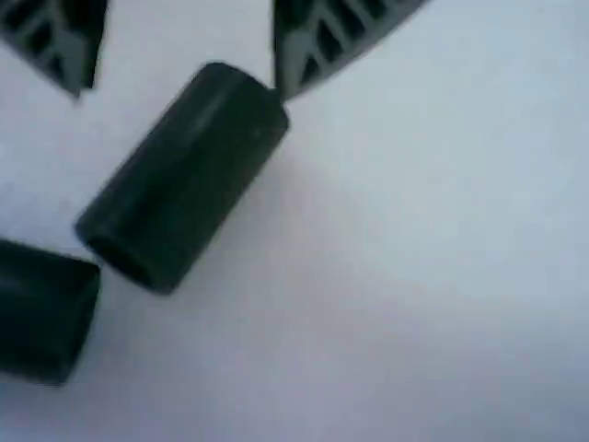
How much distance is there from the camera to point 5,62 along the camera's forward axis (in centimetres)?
16.8

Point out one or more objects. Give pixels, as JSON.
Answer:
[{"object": "black sleeve", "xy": [179, 180]}]

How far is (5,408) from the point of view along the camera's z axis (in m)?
0.220
